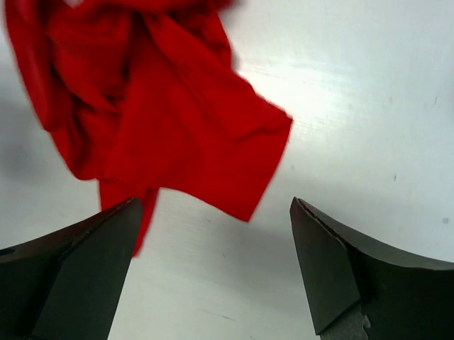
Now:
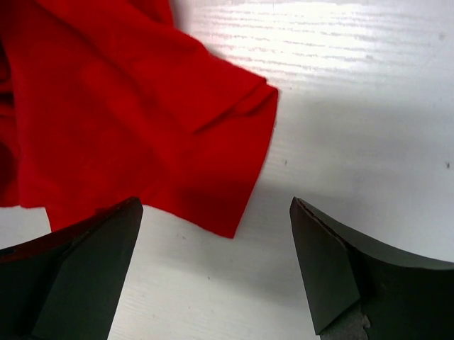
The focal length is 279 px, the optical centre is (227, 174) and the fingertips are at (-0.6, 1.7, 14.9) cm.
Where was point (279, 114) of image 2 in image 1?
[291, 136]
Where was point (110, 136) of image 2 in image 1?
[177, 137]
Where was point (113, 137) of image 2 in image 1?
[178, 138]
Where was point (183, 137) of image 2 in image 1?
[225, 143]
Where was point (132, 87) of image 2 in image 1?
[198, 106]
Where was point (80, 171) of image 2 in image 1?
[152, 158]
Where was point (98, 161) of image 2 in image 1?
[165, 153]
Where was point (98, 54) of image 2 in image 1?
[182, 83]
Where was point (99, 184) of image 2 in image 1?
[161, 169]
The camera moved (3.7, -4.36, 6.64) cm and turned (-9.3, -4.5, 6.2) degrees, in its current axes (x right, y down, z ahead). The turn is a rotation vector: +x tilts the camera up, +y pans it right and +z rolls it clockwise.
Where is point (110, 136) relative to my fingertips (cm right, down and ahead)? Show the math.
In image 1: (177, 137)
Lens distortion: small
With the camera's turn undone = (177, 137) rotated by (9.3, 4.5, -6.2) degrees = (192, 95)
Disparity in x = 192 - 110 = 82 px
Pixels from centre = 192 - 227 = -35 px
Depth = (focal length · move right - pixels from centre · move ahead) / disparity = (279 · 3.7 - (-35) · 6.64) / 82 = (1032.3 - (-232.4)) / 82 = 1264.7 / 82 = 15.4 cm
Right of the camera = (x - centre x) · depth / focal length = (110 - 227) · 15.4 / 279 = -6.5 cm
Down from the camera = (y - centre y) · depth / focal length = (136 - 174) · 15.4 / 279 = -2.1 cm
From the fingertips = (right, down, depth) - fingertips = (-6.5, -2.1, 15.4) - (-0.6, 1.7, 14.9) = (-5.9, -3.8, 0.5) cm
Between the fingers? no
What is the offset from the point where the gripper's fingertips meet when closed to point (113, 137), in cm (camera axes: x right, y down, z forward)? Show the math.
In image 1: (178, 138)
Lens distortion: small
With the camera's turn undone = (178, 138) rotated by (9.3, 4.5, -6.2) degrees = (193, 96)
Disparity in x = 193 - 113 = 80 px
Pixels from centre = 193 - 227 = -34 px
Depth = (focal length · move right - pixels from centre · move ahead) / disparity = (279 · 3.7 - (-34) · 6.64) / 80 = (1032.3 - (-225.76)) / 80 = 1258.06 / 80 = 15.7 cm
Right of the camera = (x - centre x) · depth / focal length = (113 - 227) · 15.7 / 279 = -6.4 cm
Down from the camera = (y - centre y) · depth / focal length = (137 - 174) · 15.7 / 279 = -2.1 cm
From the fingertips = (right, down, depth) - fingertips = (-6.4, -2.1, 15.7) - (-0.6, 1.7, 14.9) = (-5.8, -3.8, 0.8) cm
Between the fingers? no
